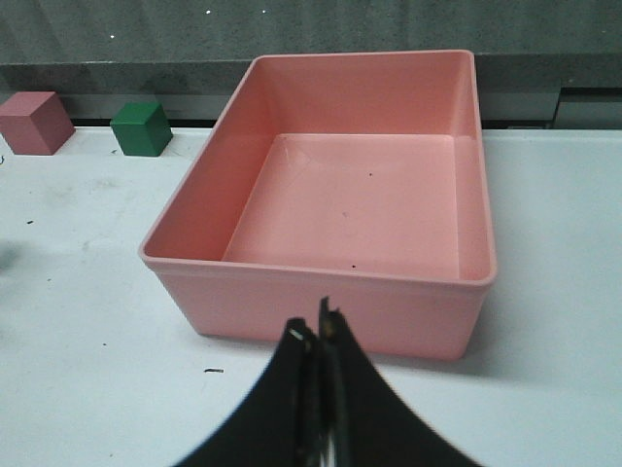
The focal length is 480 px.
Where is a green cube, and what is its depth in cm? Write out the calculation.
Location: (141, 128)
Endpoints: (112, 129), (169, 129)
Size in pixels = 169 - 112 = 57 px
Physical size ~ 6.8 cm
Distance from the camera = focal length * physical size / size in pixels = 480 * 6.8 / 57 = 57.3 cm
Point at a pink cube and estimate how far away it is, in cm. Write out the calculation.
Location: (35, 124)
Endpoints: (37, 91), (37, 154)
Size in pixels = 154 - 91 = 63 px
Physical size ~ 8.2 cm
Distance from the camera = focal length * physical size / size in pixels = 480 * 8.2 / 63 = 62.5 cm
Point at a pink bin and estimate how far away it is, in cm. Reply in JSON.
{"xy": [335, 182], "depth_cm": 52.6}
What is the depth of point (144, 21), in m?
0.69
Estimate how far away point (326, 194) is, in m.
0.51
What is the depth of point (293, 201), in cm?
51.1
